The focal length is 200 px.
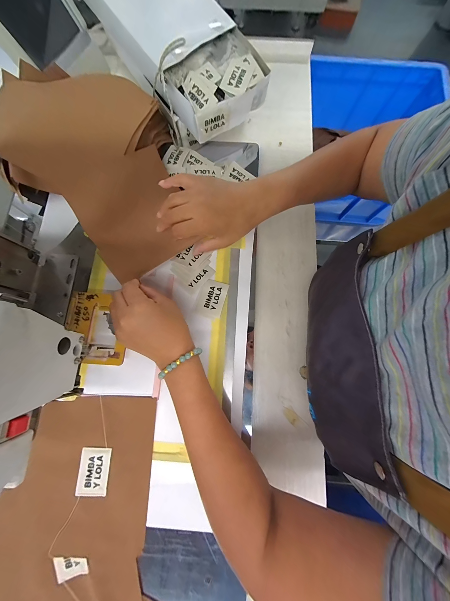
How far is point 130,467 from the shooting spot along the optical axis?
28.0 centimetres

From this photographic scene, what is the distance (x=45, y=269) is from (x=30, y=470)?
0.909ft

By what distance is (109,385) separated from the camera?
0.308m

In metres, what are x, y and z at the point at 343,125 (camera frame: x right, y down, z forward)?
(0.392, -0.578, 0.655)

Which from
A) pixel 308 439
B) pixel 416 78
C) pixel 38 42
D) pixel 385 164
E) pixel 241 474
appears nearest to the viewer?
pixel 241 474

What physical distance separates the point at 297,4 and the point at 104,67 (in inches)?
95.10

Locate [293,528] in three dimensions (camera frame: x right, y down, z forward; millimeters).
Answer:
(66, 220, 192)

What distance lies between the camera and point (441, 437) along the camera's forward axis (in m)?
0.146

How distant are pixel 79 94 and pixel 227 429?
52.9 cm

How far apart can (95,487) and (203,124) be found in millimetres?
575

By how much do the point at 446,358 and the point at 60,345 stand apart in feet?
1.139

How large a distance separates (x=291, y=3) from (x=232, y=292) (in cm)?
278.1

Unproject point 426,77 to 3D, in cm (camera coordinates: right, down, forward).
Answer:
(54.7, -60.6, 53.9)

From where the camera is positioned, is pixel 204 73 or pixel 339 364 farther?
pixel 204 73

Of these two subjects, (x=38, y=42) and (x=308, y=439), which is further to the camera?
(x=38, y=42)

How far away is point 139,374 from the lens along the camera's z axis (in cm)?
31.7

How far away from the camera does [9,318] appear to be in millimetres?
150

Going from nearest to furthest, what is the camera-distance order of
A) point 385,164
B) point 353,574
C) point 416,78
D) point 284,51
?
1. point 353,574
2. point 385,164
3. point 284,51
4. point 416,78

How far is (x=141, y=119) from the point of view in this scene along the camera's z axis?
1.045 feet

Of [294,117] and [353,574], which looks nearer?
[353,574]

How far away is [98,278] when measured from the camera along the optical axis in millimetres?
337

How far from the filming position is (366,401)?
187 millimetres

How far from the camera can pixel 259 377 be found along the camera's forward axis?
0.325 meters
